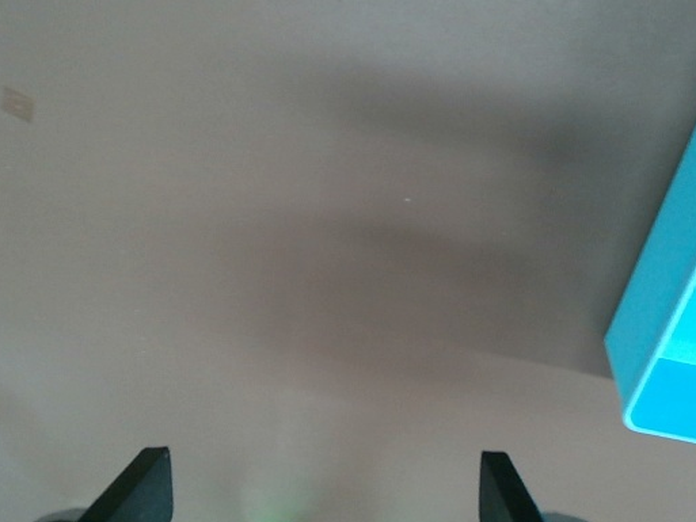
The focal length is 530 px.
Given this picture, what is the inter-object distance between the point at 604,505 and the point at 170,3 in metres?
0.64

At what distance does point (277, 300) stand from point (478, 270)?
192 mm

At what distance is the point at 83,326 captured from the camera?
0.57 meters

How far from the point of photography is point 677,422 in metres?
0.39

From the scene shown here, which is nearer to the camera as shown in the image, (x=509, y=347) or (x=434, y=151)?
(x=434, y=151)

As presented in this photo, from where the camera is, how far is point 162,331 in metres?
0.55

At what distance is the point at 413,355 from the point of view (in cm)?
51.0

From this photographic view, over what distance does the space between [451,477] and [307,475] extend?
0.16 m

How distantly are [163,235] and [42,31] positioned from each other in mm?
192

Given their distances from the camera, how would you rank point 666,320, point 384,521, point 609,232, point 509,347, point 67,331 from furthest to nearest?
1. point 384,521
2. point 67,331
3. point 509,347
4. point 609,232
5. point 666,320

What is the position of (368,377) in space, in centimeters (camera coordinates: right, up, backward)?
(2.1, -11.9, -53.1)

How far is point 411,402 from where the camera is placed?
20.99 inches

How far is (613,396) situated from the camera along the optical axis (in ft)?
1.61

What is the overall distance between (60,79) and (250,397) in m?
0.35

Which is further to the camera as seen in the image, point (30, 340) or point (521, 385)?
point (30, 340)

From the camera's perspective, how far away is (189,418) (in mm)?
596

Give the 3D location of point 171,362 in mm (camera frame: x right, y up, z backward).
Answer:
(-189, -110, -566)

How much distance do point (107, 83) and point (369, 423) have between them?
0.41 metres

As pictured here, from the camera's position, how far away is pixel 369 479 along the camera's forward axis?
58.8 cm

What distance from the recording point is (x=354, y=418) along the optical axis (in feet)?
1.82

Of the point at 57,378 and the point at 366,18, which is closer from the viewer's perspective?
the point at 366,18

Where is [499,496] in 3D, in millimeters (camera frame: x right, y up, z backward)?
(36, -56, -122)

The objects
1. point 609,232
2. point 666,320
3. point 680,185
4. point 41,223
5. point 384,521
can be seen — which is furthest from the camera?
point 384,521
